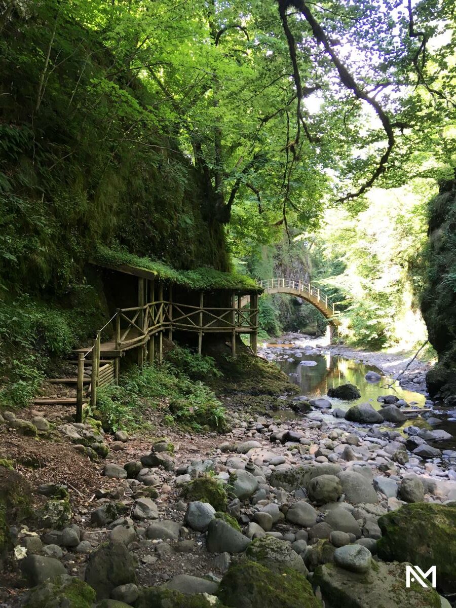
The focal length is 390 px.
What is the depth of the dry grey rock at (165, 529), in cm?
347.1
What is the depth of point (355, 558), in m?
3.074
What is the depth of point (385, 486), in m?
5.297
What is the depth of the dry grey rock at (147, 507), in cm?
375.6
